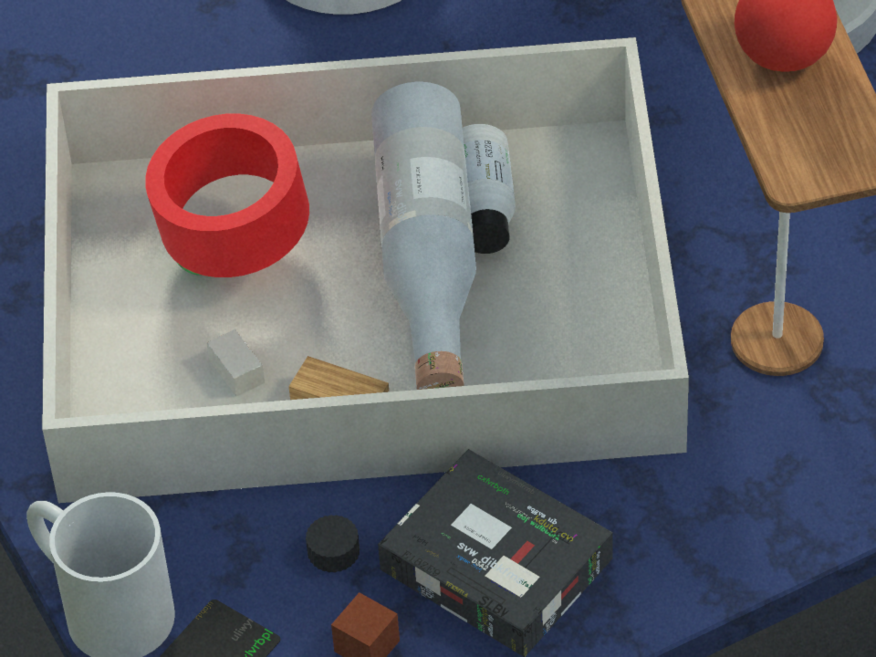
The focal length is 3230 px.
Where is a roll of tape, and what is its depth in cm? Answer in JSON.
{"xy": [215, 160], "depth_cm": 215.4}
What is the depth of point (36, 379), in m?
2.113
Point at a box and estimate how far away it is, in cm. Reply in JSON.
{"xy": [495, 552], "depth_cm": 197.2}
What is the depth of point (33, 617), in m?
2.880
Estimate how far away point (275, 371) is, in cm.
210.5
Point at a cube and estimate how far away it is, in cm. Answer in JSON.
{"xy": [365, 630], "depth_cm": 193.8}
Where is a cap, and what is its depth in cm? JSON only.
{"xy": [332, 543], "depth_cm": 199.7}
